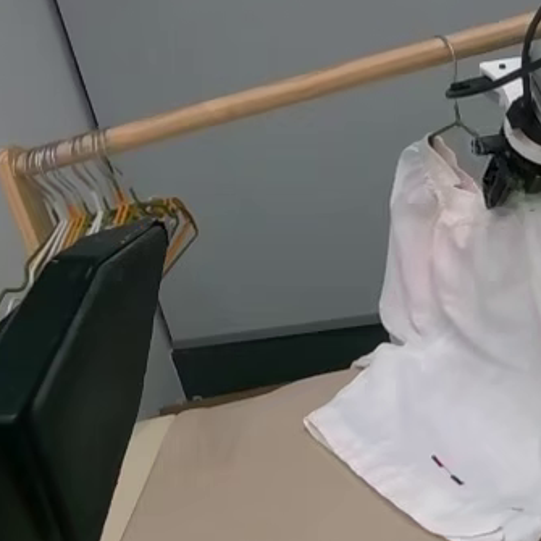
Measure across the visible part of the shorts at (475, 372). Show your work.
True span ≈ 27.3 cm
Edge pixels: (420, 525), (540, 194)
Span in pixels = √((540 - 420)² + (525 - 194)²) = 352 px
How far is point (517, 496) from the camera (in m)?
0.427
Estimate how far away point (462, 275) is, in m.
0.597
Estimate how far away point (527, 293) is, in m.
0.542
